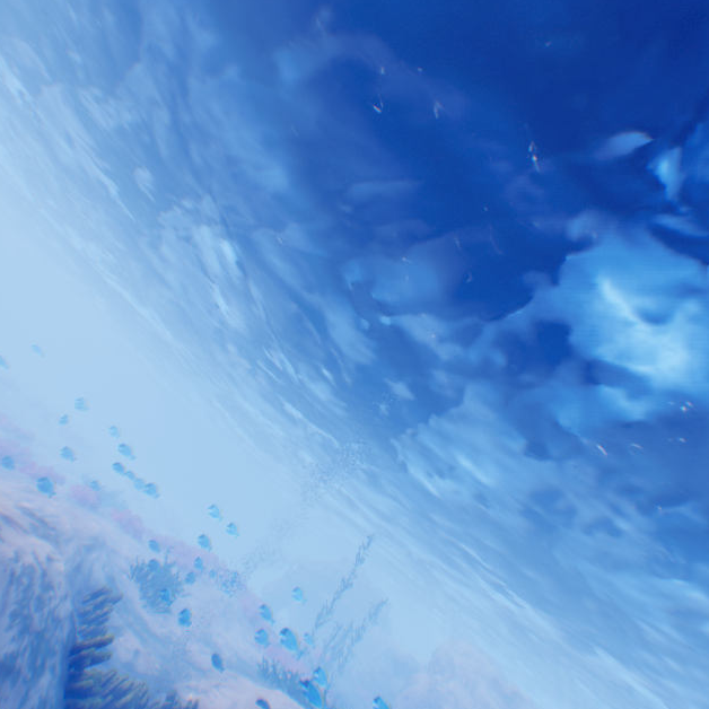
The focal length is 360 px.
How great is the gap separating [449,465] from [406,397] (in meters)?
4.26

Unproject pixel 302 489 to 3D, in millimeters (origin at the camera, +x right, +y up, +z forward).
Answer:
(-6971, -17923, 47873)

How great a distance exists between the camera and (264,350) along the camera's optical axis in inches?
842

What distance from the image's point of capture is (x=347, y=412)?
19.8 metres

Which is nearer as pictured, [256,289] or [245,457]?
[256,289]

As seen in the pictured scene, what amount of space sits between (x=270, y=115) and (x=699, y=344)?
10.8 metres

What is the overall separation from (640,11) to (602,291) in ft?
13.9

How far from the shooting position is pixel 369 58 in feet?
22.9

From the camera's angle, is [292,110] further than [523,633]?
No

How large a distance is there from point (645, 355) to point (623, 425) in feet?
7.82

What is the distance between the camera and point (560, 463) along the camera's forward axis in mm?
11434

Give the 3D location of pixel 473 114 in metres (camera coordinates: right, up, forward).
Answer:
(2.14, 4.31, 6.51)

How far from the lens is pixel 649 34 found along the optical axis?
4667 millimetres

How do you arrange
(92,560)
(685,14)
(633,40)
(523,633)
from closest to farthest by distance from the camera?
(685,14), (633,40), (92,560), (523,633)

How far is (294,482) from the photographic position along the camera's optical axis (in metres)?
48.2

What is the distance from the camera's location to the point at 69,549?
31.5 ft

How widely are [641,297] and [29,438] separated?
3408 cm

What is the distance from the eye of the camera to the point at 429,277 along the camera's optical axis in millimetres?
9687

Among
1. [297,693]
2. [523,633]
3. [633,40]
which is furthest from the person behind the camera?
[523,633]

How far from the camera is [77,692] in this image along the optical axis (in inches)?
252

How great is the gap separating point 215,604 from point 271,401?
13074 millimetres

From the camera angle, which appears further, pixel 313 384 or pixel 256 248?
pixel 313 384

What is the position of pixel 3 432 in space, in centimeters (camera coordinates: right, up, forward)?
(-2211, -496, 2276)
